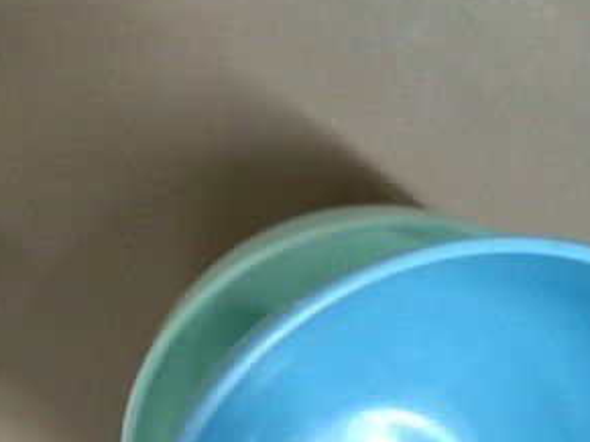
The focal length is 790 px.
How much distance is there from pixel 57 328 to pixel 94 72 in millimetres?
82

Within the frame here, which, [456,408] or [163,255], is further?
[163,255]

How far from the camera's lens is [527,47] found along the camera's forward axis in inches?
9.46

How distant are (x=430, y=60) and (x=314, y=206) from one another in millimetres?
54

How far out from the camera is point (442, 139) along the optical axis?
24.5 cm

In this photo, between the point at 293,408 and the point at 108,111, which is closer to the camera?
the point at 293,408

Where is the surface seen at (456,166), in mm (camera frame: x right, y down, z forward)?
(48, -16, 249)

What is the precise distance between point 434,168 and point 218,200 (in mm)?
66

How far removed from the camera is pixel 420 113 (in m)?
0.241

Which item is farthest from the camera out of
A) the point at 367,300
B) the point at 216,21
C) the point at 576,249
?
the point at 216,21

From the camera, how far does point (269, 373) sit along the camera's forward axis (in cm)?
17.2

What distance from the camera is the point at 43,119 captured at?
221 millimetres

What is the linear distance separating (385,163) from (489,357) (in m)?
0.083

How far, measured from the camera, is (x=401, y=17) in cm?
23.0

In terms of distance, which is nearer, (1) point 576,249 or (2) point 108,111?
(1) point 576,249

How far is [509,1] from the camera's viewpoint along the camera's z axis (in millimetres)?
235

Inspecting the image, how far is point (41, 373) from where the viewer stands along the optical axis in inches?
9.76

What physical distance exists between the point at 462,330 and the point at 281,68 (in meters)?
0.096

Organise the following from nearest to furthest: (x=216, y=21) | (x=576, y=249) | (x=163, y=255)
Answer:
(x=576, y=249), (x=216, y=21), (x=163, y=255)

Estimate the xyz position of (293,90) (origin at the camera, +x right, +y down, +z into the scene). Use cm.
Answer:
(-0.1, -3.7, 23.2)

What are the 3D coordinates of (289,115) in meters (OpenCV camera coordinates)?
(-0.002, -0.031, 0.234)

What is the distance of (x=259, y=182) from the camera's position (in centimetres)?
23.9

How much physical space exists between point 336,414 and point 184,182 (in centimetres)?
8.8
